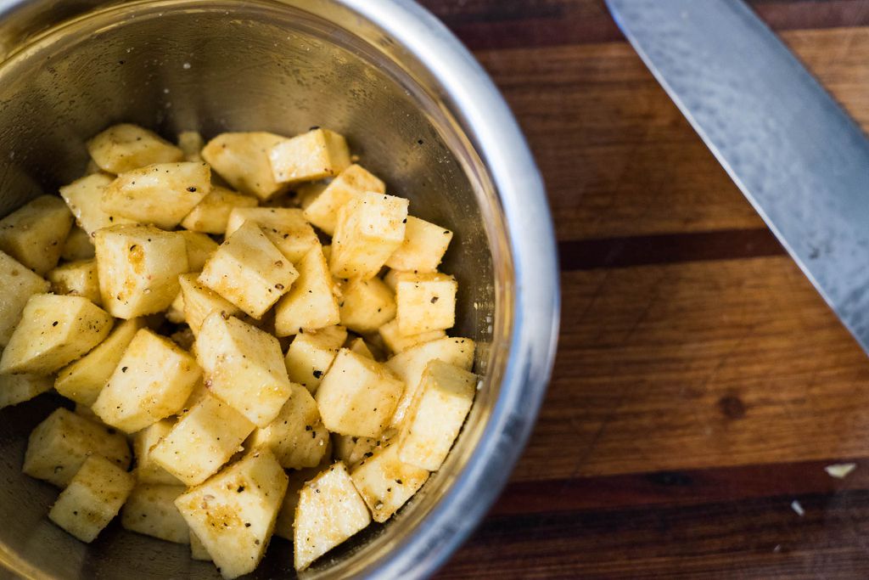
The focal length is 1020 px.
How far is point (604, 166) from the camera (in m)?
0.301
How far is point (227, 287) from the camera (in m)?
0.243
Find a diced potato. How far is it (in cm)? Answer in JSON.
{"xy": [243, 367], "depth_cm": 23.3}
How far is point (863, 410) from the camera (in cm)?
29.5
